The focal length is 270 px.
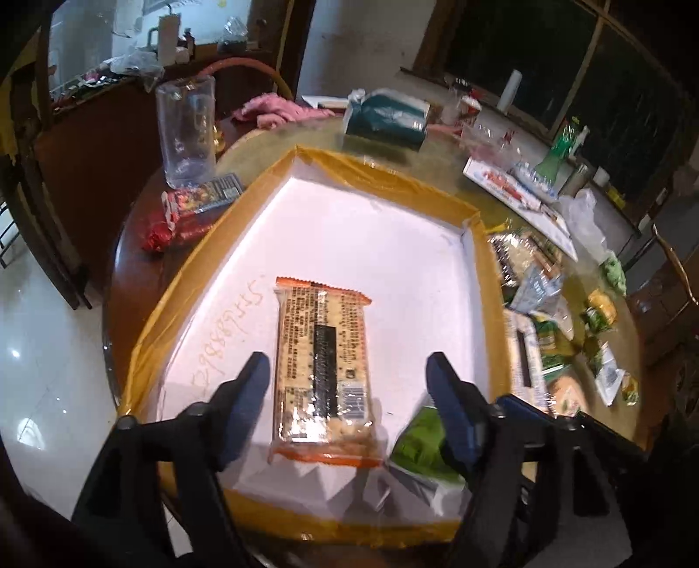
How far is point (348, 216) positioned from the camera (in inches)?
10.40

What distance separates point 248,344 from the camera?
0.164m

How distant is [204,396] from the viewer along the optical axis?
136mm

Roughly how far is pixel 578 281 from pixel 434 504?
0.468m

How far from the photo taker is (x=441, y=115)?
65.2 centimetres

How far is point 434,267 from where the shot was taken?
25.0 cm

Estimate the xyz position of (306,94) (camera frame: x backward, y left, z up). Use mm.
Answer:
(-1431, 273, 1290)

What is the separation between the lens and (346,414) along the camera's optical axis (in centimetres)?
13.6

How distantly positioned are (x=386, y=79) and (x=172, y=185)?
5.098 ft

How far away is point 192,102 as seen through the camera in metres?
0.218

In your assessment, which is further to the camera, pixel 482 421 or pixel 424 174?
pixel 424 174

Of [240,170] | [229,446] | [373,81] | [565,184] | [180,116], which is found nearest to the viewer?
[229,446]

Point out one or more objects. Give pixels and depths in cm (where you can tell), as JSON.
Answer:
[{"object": "tray", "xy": [349, 227], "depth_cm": 25.4}, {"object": "windows", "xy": [568, 66]}]

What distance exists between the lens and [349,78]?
1.325m

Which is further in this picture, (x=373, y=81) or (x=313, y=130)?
(x=373, y=81)

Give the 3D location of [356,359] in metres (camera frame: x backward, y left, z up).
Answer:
(-0.157, -0.005, -0.042)

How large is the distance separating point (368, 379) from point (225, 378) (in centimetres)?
8.7

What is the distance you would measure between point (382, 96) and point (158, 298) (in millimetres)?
433
